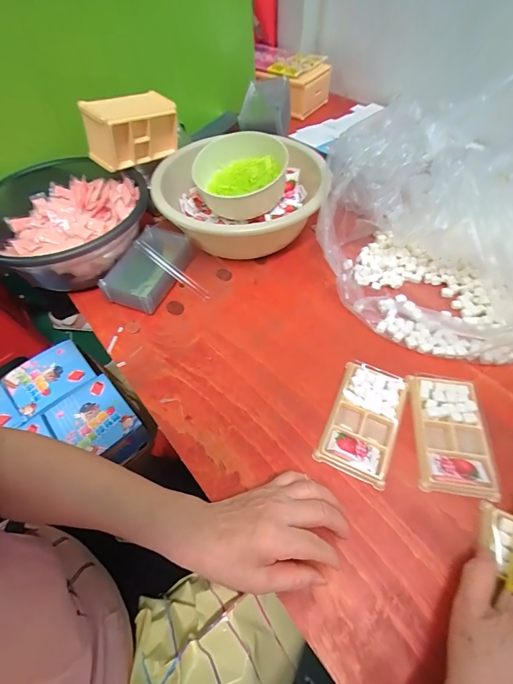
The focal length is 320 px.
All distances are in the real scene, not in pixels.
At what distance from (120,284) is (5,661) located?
426 mm

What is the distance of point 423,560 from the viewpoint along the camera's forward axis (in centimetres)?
31.6

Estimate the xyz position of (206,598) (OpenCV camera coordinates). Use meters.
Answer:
(-0.063, 0.319, 0.401)

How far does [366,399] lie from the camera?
1.298 feet

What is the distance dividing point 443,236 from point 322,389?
11.96 inches

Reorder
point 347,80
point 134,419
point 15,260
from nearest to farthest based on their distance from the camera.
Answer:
point 15,260 → point 134,419 → point 347,80

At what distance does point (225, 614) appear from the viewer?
369mm

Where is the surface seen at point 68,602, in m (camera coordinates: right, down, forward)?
(-0.164, 0.228, 0.282)

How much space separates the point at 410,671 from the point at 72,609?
29.4 cm

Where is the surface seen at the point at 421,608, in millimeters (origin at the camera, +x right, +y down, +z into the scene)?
(151, 244, 296)

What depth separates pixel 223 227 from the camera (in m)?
0.458

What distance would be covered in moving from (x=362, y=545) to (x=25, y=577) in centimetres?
30.5

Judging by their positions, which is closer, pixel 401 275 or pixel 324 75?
pixel 401 275

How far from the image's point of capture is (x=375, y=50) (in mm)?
929

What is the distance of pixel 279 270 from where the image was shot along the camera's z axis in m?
0.534

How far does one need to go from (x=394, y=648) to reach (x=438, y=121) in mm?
731

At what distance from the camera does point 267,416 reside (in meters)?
0.398

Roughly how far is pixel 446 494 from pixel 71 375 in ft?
2.468

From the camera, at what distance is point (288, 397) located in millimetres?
415

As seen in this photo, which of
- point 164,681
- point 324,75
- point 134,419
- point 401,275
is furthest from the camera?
point 324,75

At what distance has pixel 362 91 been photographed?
1.021 m
